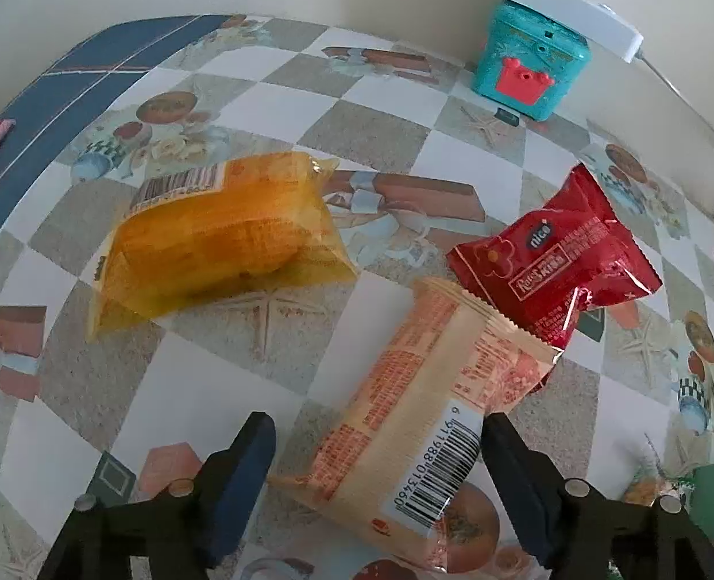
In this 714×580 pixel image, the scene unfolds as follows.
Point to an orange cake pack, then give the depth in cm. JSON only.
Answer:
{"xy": [222, 236], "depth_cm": 11.4}

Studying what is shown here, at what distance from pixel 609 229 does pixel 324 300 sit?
12.7 centimetres

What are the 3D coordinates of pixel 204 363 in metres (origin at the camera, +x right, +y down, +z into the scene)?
(-0.061, 0.028, 0.129)

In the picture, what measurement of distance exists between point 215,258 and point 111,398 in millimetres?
76

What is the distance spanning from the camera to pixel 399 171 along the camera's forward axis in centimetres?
18.8

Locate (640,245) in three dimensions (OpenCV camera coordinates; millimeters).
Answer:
(205, -39, 195)

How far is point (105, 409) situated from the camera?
4.47 inches

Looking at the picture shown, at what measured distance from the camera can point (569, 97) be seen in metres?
0.26

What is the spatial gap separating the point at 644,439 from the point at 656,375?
0.137 ft

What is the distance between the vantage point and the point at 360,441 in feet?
0.32

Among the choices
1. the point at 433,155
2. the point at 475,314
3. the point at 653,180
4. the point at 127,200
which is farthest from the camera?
the point at 653,180

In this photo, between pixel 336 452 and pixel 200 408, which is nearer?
pixel 336 452

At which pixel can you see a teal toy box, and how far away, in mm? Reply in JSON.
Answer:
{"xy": [529, 64], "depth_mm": 202}

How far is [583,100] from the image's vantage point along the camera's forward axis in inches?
10.22

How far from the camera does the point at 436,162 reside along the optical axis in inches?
7.72

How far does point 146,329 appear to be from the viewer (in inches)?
5.19

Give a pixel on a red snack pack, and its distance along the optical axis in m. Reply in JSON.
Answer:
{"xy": [555, 259], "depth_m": 0.122}

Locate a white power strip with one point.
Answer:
(567, 1)

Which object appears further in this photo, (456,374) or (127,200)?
(127,200)

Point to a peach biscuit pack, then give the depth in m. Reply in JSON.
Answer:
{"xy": [423, 391], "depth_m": 0.102}

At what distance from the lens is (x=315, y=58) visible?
247mm

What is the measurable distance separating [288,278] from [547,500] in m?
0.12
